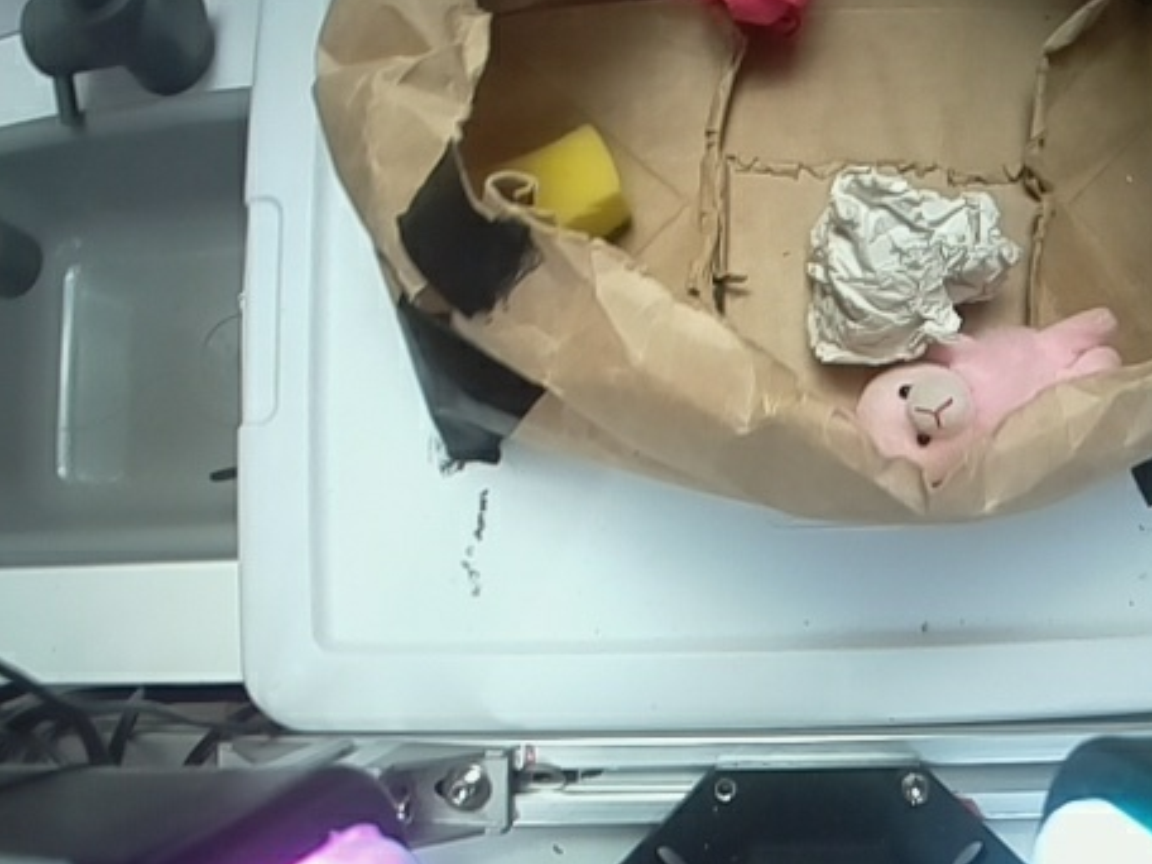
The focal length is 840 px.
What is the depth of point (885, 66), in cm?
28.7
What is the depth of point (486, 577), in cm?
28.7
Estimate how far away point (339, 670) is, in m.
0.29
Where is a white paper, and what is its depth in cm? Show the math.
Location: (903, 251)
Opposite edges: (890, 363), (927, 190)
Apparent span = sqrt((927 - 890)^2 + (363 - 190)^2) = 177 px
Real span ≈ 5.1 cm
Depth = focal length * real span / apparent span = 840 * 5.1 / 177 = 24.2 cm
